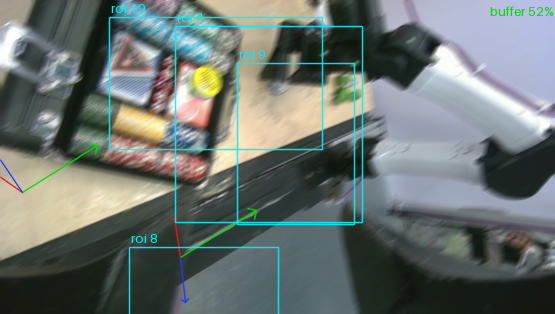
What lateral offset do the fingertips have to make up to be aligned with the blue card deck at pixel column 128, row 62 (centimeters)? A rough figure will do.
left by 20
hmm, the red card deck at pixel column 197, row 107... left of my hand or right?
left
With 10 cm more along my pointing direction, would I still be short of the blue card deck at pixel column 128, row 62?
yes
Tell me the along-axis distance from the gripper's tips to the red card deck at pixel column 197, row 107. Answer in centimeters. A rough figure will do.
29
